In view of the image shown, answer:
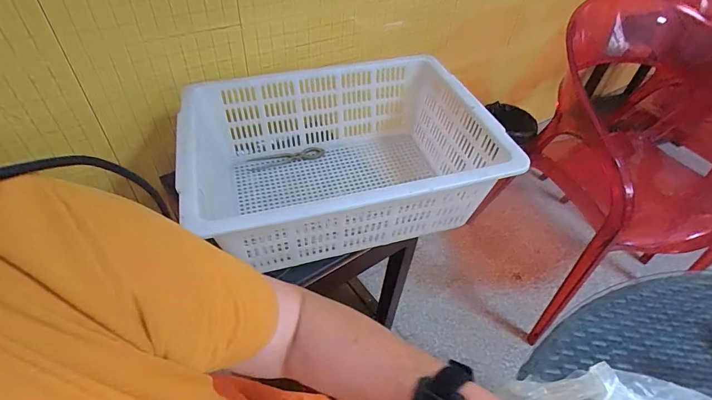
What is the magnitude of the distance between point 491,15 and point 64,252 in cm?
148.3

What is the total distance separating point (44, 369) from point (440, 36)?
136.7cm

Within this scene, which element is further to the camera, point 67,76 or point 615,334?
point 67,76

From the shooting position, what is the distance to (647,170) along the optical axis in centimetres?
124.4

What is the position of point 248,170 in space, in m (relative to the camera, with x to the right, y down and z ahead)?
(-0.247, -0.067, 0.881)

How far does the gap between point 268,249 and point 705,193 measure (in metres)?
1.302

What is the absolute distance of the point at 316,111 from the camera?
867mm

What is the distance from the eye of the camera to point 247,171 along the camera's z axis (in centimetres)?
88.1

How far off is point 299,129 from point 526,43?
1.159 meters

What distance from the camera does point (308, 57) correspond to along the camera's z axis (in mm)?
1037

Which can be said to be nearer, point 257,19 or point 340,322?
point 340,322

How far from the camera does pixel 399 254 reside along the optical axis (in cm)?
87.1

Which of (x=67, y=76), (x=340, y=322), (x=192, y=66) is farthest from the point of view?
(x=192, y=66)

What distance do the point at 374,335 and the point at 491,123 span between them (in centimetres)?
50.3

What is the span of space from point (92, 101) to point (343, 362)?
78.7 centimetres

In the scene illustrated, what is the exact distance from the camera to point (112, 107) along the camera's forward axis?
32.28 inches

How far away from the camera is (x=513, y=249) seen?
1.429 m

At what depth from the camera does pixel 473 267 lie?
136.6 centimetres

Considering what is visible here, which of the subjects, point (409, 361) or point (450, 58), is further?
point (450, 58)

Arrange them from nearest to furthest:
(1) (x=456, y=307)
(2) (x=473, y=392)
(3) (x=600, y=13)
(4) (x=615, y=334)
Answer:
(2) (x=473, y=392) < (4) (x=615, y=334) < (3) (x=600, y=13) < (1) (x=456, y=307)

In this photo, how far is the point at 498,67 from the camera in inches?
61.36

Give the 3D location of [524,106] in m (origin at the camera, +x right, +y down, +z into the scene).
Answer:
(0.783, -0.436, 1.778)

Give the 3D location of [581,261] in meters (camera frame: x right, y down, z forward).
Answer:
(0.538, 0.147, 0.914)
